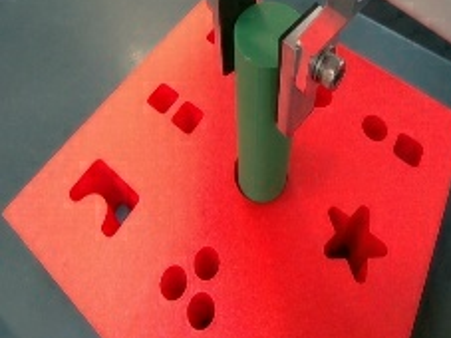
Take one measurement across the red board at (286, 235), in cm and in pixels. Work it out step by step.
True span ≈ 24.3 cm
Endpoints: (51, 160), (424, 279)
Span in the image = √((424 - 51)² + (279 - 160)²) = 392 px
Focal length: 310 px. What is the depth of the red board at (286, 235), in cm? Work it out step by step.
Depth = focal length · true span / span in the image = 310 · 24.3 / 392 = 19.2 cm
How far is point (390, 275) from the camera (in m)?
0.178
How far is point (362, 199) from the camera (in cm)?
19.9
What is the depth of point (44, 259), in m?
0.180
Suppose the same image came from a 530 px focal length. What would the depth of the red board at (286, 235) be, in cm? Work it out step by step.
Depth = focal length · true span / span in the image = 530 · 24.3 / 392 = 32.9 cm
